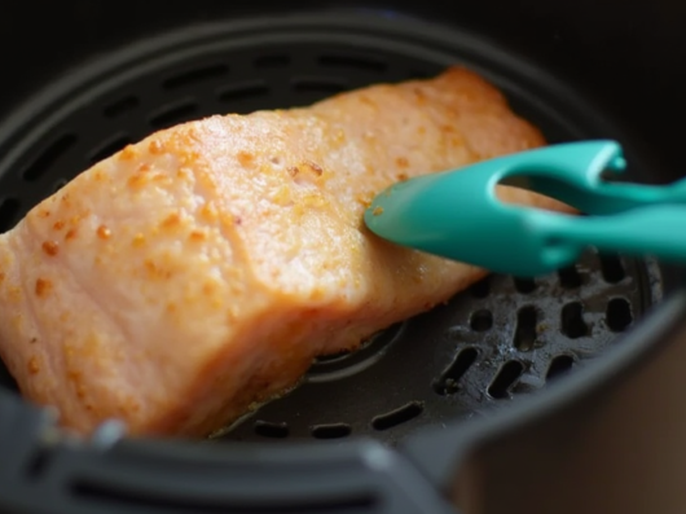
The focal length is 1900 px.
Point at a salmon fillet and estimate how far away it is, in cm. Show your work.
Pixel: (228, 253)
Edges: (5, 359), (520, 121)
Span in the image = sqrt((520 - 5)^2 + (359 - 121)^2) = 567 px
Real span ≈ 13.9 cm
Depth = focal length * real span / span in the image = 1900 * 13.9 / 567 = 46.6 cm
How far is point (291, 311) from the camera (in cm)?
45.0
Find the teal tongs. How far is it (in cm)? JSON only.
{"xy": [621, 220], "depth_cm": 39.3}
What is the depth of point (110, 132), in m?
0.545
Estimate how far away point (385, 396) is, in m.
0.476
